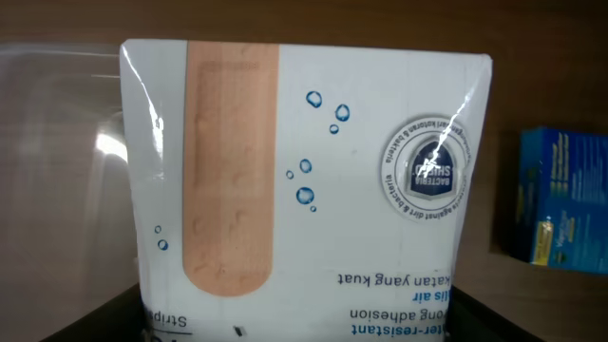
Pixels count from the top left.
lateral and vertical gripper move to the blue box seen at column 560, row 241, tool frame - Right 21 centimetres and down 8 centimetres
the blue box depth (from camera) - 24 centimetres
